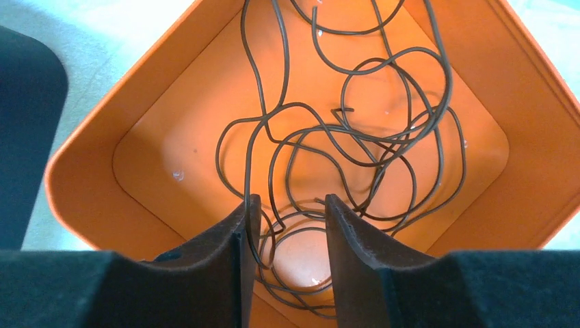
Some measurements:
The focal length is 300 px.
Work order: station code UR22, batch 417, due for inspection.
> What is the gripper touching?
A thin dark cable, it seems
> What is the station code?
UR22
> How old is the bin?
The photo can't show how old it is.
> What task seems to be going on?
Picking up or sorting cables
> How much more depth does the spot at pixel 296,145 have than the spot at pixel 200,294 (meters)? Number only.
0.117
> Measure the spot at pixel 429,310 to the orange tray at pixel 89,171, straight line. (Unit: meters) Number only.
0.146
